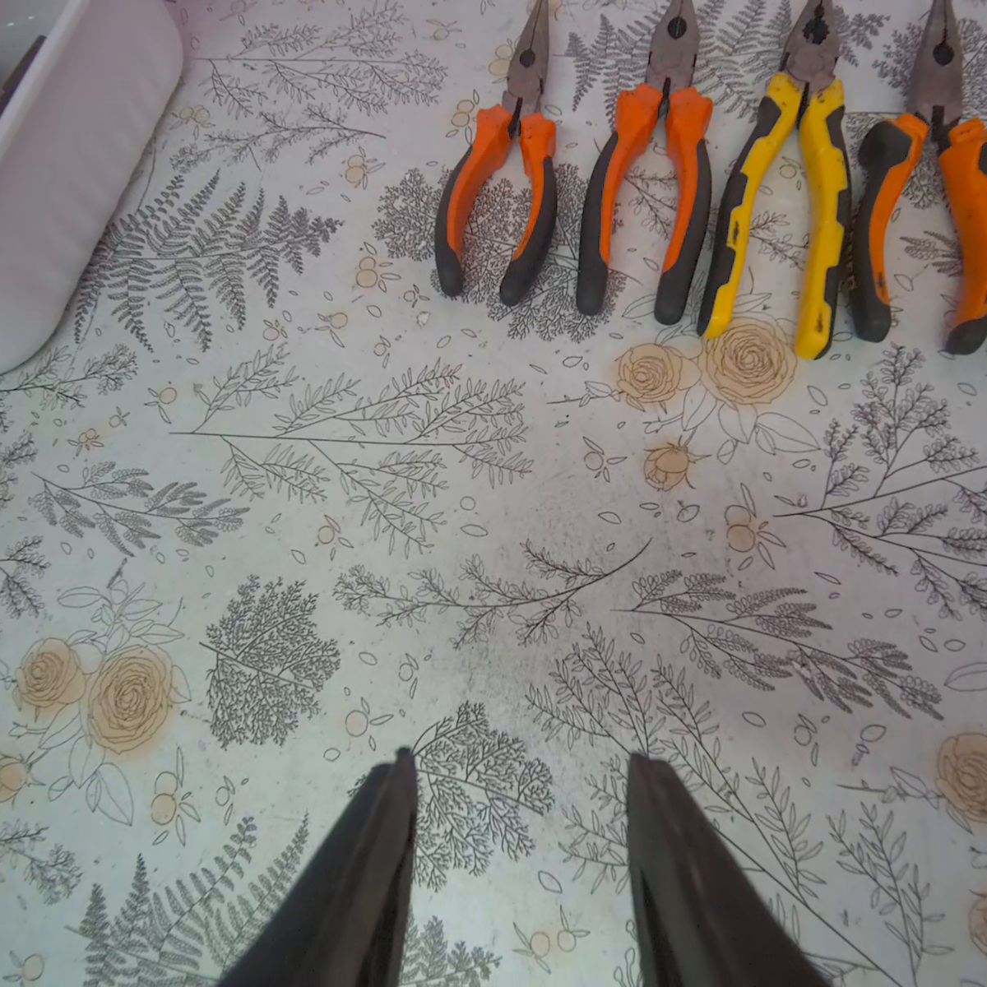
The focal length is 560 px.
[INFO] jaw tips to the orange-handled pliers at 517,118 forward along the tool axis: 0.255m
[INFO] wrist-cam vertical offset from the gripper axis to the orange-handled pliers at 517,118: up 0.116m
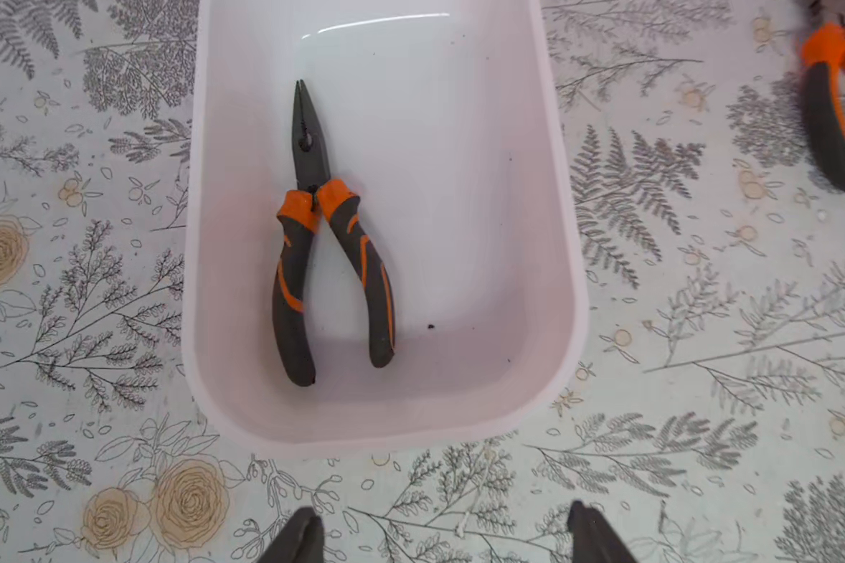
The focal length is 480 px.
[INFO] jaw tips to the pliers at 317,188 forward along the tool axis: 0.180m
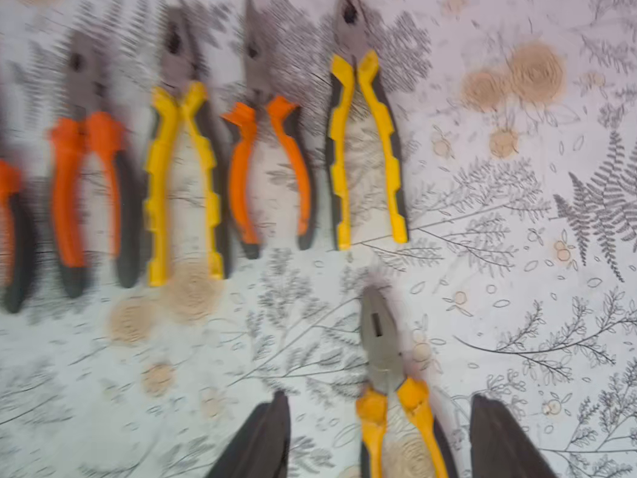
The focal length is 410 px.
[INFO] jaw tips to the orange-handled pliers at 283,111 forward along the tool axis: 0.192m
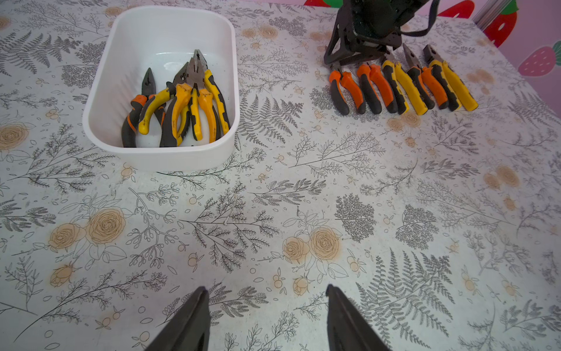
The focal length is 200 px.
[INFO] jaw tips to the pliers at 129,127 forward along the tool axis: 0.186m
